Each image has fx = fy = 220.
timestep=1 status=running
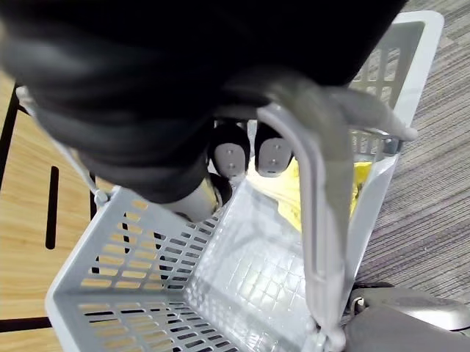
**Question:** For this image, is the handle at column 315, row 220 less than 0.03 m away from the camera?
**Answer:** Nope

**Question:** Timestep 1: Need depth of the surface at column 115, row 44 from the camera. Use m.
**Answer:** 0.041 m

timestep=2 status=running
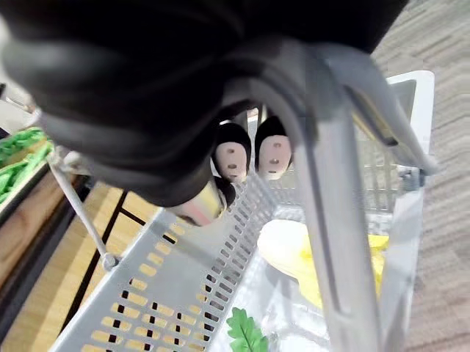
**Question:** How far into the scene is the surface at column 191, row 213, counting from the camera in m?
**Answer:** 0.095 m

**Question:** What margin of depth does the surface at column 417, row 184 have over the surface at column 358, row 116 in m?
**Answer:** 0.072 m

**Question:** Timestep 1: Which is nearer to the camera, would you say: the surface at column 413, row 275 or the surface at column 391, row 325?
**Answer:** The surface at column 391, row 325

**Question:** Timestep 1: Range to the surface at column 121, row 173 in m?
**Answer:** 0.065 m

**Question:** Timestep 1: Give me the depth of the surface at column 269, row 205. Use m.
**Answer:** 0.357 m

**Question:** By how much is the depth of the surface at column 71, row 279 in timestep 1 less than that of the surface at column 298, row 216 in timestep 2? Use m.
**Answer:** 0.132 m

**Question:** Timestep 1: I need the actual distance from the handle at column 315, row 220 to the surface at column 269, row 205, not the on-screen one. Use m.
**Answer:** 0.295 m

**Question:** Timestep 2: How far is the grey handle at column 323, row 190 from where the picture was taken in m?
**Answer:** 0.054 m

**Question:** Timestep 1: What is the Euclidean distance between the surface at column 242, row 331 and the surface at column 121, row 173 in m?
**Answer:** 0.332 m

